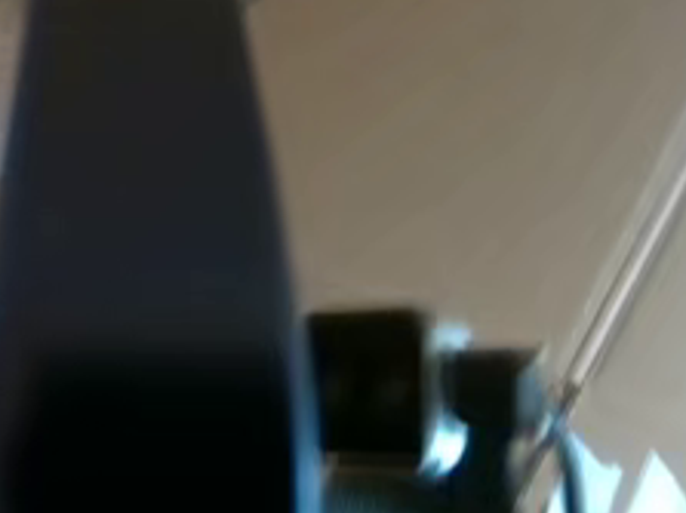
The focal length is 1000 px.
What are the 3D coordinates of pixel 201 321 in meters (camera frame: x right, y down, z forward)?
(-0.006, 0.003, 0.045)

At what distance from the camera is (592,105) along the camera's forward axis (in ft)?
2.934

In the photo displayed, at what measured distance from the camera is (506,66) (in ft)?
2.927

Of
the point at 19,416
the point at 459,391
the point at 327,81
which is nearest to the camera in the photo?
the point at 19,416

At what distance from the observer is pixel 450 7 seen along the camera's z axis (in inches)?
34.75

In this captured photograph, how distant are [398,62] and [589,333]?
29.4cm

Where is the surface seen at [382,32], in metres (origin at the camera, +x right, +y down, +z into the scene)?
(0.034, -0.200, 0.897)

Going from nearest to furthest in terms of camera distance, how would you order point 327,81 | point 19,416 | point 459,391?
point 19,416 < point 459,391 < point 327,81

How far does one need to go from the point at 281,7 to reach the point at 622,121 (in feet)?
1.006

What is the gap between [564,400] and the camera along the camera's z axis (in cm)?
98.2

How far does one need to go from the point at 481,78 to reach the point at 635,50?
0.405 ft

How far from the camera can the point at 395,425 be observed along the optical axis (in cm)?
27.2

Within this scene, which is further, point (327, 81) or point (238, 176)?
point (327, 81)

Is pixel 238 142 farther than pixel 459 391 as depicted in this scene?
No

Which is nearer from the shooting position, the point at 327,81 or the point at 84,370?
the point at 84,370

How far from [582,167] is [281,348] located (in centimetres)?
89.4

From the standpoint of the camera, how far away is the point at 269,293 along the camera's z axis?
0.046m

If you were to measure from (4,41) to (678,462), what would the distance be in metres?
0.737

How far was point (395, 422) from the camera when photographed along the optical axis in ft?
0.894

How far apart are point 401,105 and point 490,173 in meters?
0.098

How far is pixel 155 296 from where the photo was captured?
0.045 m

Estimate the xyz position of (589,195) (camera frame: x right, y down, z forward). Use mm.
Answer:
(207, -56, 918)

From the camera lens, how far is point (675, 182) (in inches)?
35.68
